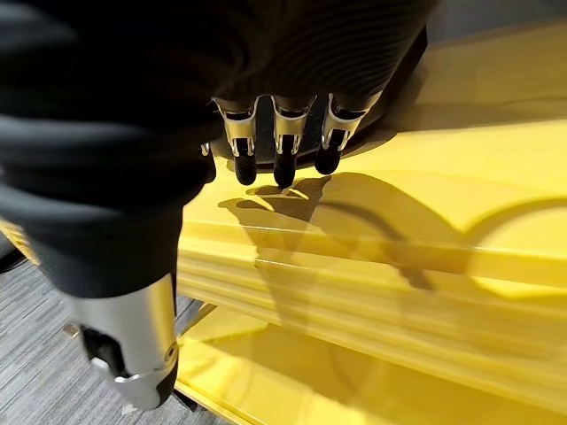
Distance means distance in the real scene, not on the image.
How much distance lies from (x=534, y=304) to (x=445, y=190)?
2.52 inches

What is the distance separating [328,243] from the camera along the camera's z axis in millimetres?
135

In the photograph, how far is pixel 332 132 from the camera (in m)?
0.133

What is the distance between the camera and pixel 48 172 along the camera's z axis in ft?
0.156

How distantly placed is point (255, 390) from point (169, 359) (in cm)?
43.2

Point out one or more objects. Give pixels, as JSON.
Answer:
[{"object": "yellow board", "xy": [400, 222]}]

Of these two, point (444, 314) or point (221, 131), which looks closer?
point (221, 131)

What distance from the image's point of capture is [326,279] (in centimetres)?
12.6

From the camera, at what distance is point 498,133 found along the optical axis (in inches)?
6.29

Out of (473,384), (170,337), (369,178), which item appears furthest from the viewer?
(369,178)

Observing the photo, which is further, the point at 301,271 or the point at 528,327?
the point at 301,271

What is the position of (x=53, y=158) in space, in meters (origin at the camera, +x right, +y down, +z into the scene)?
(-0.035, -0.011, 0.046)

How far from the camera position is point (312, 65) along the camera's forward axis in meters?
0.074

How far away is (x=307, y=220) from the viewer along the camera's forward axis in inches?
5.94

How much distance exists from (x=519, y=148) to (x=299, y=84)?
0.136 meters

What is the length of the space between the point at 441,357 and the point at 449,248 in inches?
1.77

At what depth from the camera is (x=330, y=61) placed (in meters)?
0.073

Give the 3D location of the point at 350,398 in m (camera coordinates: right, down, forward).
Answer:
(0.111, 0.239, 0.388)
